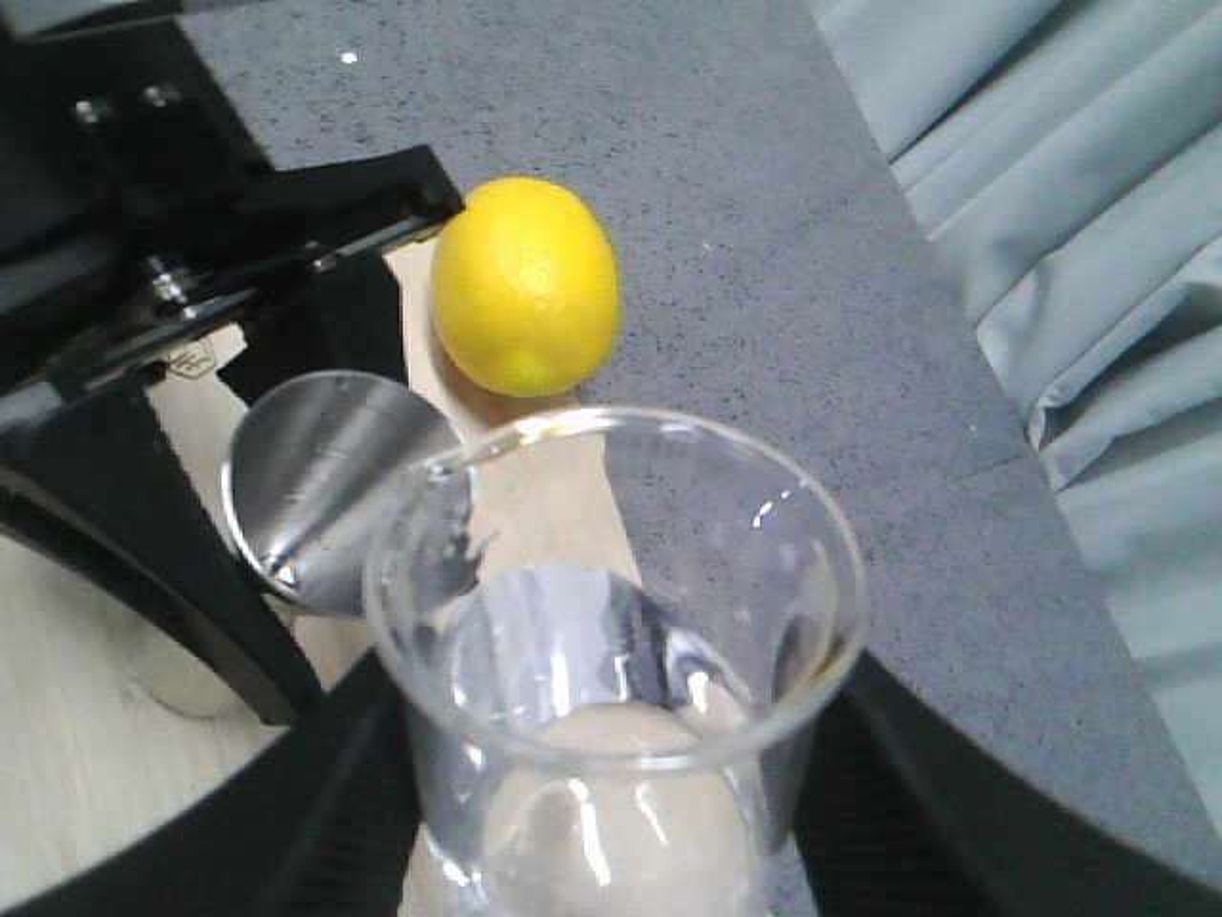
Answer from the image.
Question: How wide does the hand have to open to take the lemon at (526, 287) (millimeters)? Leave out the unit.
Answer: 63

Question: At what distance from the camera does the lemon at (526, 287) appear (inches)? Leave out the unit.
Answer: 11.6

